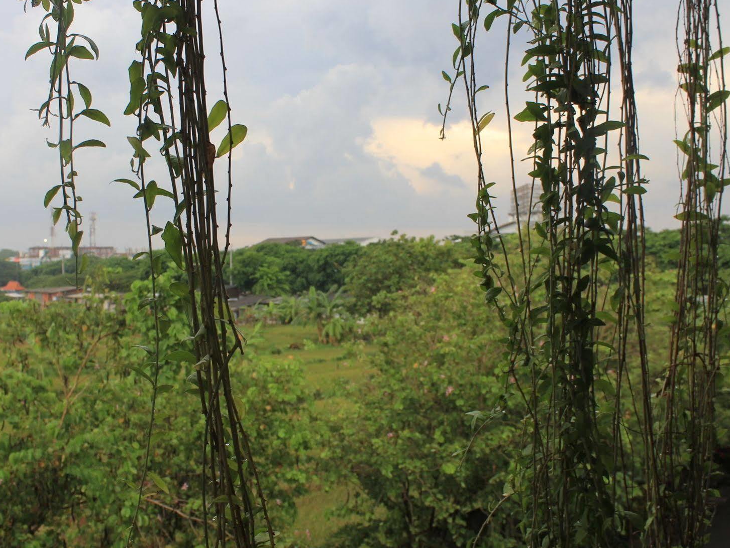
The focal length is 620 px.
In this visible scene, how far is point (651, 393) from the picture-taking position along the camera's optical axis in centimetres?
144

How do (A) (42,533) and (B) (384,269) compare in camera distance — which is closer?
(A) (42,533)

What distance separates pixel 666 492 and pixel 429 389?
2.70 meters

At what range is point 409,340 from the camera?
4.08 meters

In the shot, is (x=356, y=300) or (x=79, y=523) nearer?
(x=79, y=523)

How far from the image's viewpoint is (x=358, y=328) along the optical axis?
4767 millimetres

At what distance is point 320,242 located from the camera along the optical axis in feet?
103

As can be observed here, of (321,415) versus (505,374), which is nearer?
(505,374)

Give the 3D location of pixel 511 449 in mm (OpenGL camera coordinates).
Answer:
(459, -550, -1990)

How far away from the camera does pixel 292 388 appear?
328 centimetres

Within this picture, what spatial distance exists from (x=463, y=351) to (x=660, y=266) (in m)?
7.13

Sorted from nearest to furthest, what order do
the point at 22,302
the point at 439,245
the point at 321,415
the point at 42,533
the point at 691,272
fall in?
the point at 691,272 < the point at 42,533 < the point at 22,302 < the point at 321,415 < the point at 439,245

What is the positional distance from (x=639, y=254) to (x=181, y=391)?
90cm

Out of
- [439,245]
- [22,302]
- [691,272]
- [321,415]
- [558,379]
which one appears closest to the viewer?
[558,379]

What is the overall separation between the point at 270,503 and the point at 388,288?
1426 cm

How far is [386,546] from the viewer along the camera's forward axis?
12.9ft

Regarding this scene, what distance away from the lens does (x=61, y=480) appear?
253 cm

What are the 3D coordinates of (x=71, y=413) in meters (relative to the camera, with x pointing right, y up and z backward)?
(-1.21, -0.57, -2.48)

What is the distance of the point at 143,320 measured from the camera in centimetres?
282

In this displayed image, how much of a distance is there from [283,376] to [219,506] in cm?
266

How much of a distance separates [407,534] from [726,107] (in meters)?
3.30

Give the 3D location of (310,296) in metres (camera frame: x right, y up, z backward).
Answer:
(-1.76, -0.71, -19.53)

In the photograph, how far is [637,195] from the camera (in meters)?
1.03
